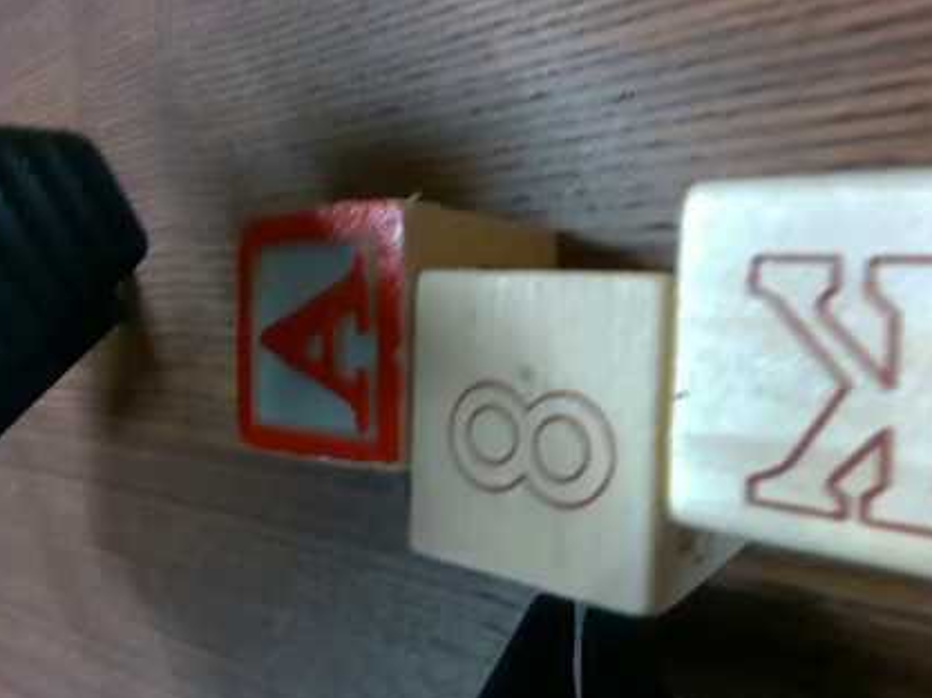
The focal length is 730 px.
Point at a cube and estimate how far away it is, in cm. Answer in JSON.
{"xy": [899, 296], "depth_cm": 5.1}
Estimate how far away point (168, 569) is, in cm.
15.8
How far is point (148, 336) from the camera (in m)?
0.158
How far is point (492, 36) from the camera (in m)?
0.105
